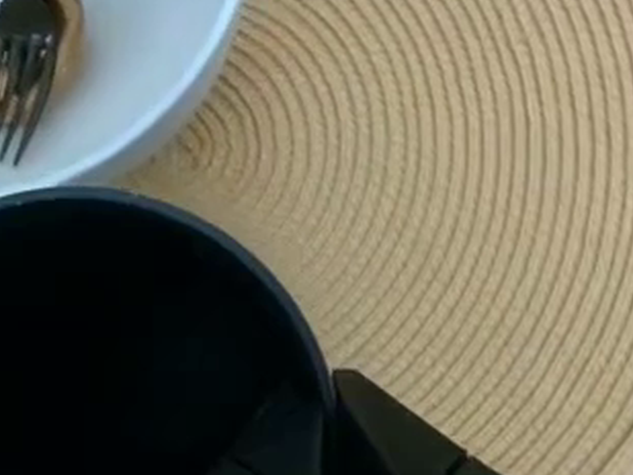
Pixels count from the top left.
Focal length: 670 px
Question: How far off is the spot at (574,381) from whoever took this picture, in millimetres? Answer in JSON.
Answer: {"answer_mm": 219}

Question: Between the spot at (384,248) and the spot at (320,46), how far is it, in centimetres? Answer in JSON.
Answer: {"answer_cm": 7.5}

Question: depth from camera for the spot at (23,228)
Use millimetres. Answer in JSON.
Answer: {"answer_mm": 106}

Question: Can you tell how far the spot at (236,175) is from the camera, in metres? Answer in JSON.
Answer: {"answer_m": 0.230}

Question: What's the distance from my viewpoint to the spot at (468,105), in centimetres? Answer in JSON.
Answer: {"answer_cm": 23.3}

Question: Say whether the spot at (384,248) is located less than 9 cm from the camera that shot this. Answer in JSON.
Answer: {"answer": false}

